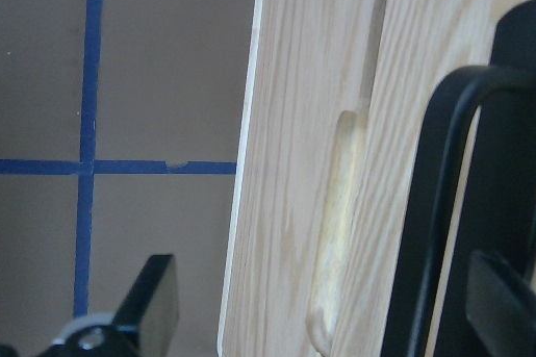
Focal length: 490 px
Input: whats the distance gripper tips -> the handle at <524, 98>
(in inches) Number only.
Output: 3.2
